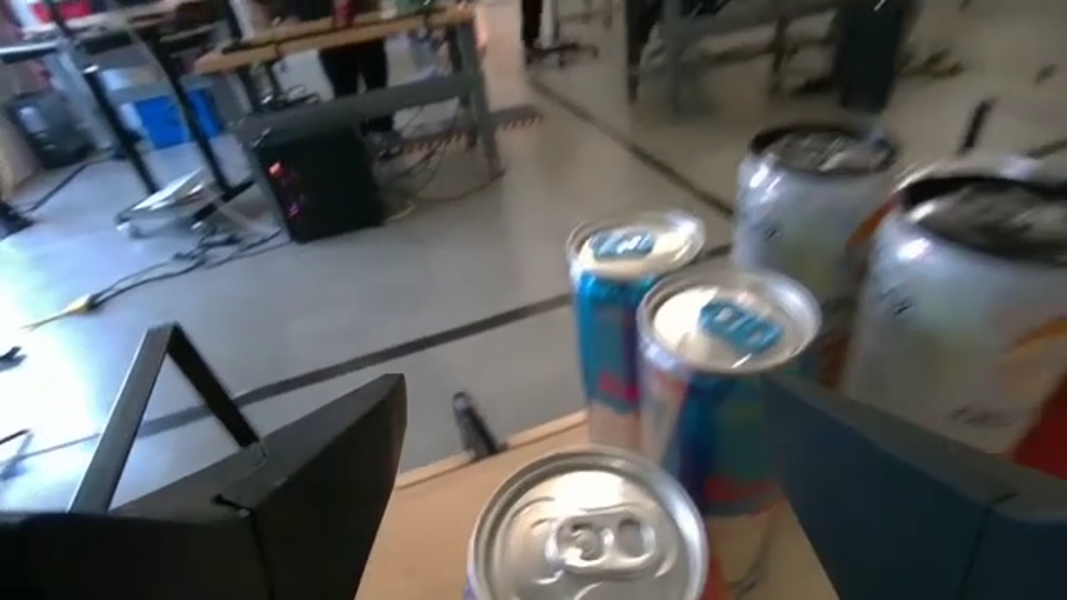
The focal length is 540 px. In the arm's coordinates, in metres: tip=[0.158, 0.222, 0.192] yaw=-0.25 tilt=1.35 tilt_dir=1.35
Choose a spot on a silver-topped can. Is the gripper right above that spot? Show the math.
Silver-topped can: at (584, 532)
Where the gripper would land: (600, 524)
Error right in the image ≈ -0.004 m
Error up in the image ≈ 0.000 m
Image right, in the arm's axes = (cos(yaw), sin(yaw)) = (cos(-0.25), sin(-0.25)) = (0.969, -0.247)
Image up, in the arm's axes = (-sin(yaw), cos(yaw)) = (0.247, 0.969)
Move = error right × image right + error up × image up = -0.004 × (0.969, -0.247) + 0.000 × (0.247, 0.969) = (-0.004, 0.001) m
New position = tip + move = (0.158, 0.222) + (-0.004, 0.001) = (0.154, 0.223) m
Length of the move = √((-0.004)² + 0.001²) = 0.004 m
Lined up (within 0.02 m)? 0.004 < 0.02, so yes
